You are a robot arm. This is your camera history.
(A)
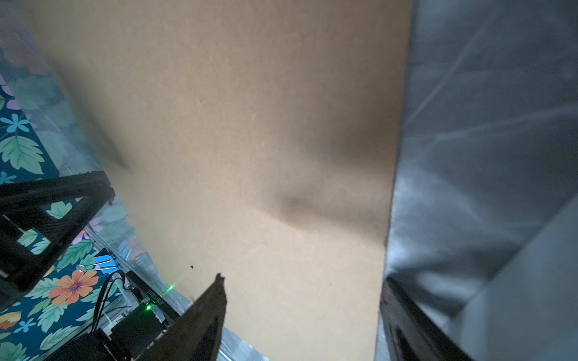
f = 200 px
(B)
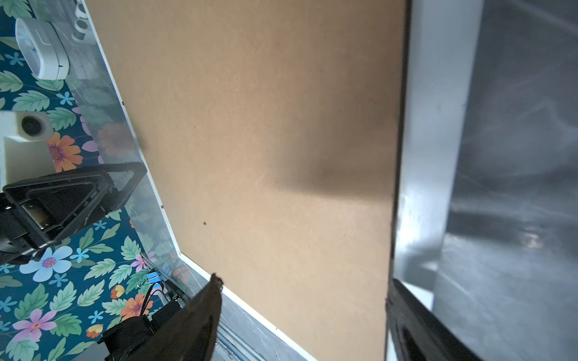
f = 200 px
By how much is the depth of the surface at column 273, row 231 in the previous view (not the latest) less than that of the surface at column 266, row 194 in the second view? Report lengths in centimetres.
3.8 cm
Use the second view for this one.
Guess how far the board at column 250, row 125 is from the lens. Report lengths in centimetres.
13.8 cm
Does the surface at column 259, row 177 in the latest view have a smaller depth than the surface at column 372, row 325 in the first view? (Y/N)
N
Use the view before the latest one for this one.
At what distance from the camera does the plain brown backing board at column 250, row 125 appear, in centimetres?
8.7 cm
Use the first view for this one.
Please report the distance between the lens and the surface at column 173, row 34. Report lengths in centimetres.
8.6 cm
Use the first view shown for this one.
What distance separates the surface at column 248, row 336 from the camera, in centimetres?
21.3 cm
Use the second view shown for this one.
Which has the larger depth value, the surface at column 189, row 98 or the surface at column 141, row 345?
the surface at column 141, row 345
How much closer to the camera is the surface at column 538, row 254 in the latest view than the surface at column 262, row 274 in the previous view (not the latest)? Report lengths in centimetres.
5.4 cm
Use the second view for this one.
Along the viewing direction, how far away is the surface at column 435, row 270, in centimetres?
11.4 cm
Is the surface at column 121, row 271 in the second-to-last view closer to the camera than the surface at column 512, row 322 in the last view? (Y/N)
N
